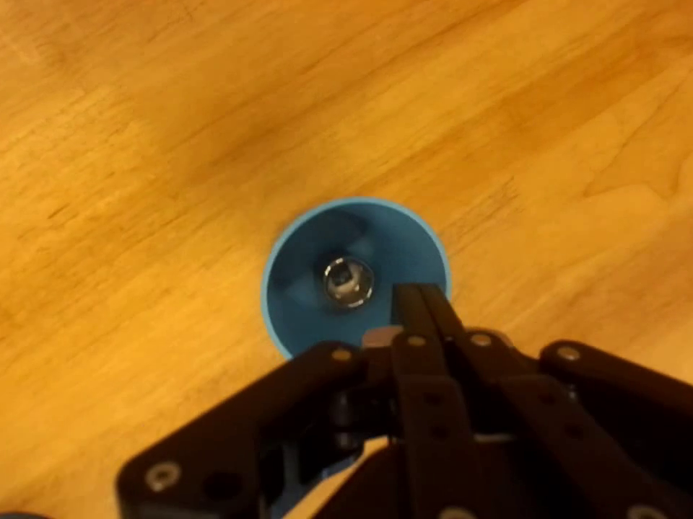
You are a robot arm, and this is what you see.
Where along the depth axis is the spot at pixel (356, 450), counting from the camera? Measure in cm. Roughly 12.9 cm from the viewpoint.
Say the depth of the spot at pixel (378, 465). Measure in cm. Looks like 9.0 cm.
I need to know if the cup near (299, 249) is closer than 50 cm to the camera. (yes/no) Yes.
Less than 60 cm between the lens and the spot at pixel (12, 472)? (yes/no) Yes.
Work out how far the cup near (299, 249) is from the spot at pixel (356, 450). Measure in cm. I get 16.2 cm.
